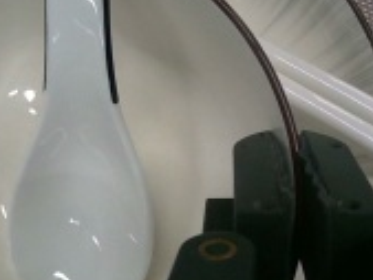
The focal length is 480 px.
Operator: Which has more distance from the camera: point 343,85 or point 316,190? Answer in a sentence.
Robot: Point 343,85 is further.
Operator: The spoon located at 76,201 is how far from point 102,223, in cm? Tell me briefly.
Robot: Best guess: 1.1 centimetres.
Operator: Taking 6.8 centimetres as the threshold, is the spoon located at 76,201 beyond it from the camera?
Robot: yep
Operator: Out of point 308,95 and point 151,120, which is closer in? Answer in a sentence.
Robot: Point 308,95 sits closer.
